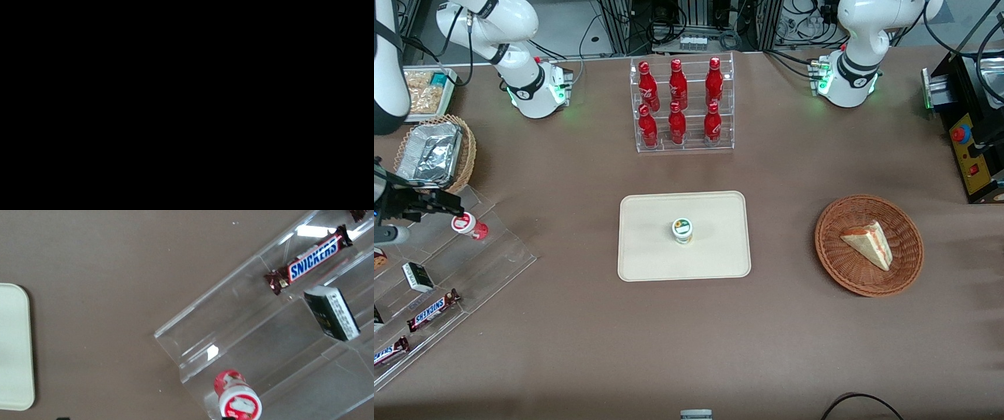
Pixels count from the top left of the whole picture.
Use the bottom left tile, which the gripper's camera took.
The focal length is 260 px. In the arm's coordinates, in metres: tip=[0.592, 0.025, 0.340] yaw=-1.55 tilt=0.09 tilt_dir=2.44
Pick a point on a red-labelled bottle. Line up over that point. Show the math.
Red-labelled bottle: at (236, 398)
Going straight down, the gripper lands at: (169, 323)
Gap right in the image ≈ 0.094 m
Gap up in the image ≈ -0.073 m
Image right, in the arm's axes = (cos(yaw), sin(yaw)) = (cos(-1.55), sin(-1.55)) = (0.021, -1.000)
Image up, in the arm's axes = (-sin(yaw), cos(yaw)) = (1.000, 0.021)
Move = gap right × image right + gap up × image up = 0.094 × (0.021, -1.000) + (-0.073) × (1.000, 0.021) = (-0.071, -0.096) m
Goal = tip + move = (0.592, 0.025) + (-0.071, -0.096) = (0.521, -0.071) m
Distance to move = √((-0.071)² + (-0.096)²) = 0.119 m
Lined up before the move (within 0.02 m)? 0.119 ≥ 0.02, so no
